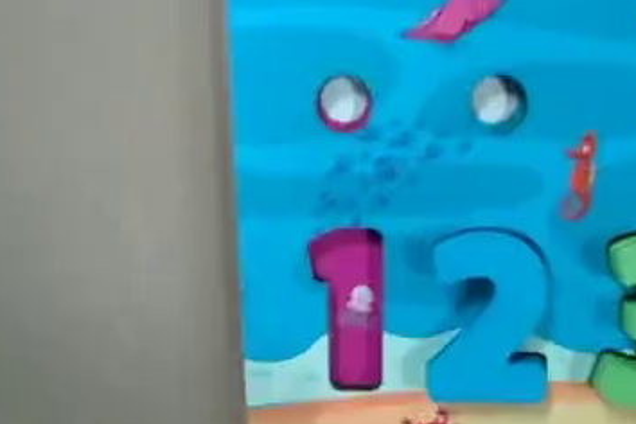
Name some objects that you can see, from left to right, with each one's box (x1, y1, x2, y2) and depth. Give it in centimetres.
- purple number one: [309, 228, 383, 390], 15.7 cm
- blue number two: [428, 230, 550, 402], 15.6 cm

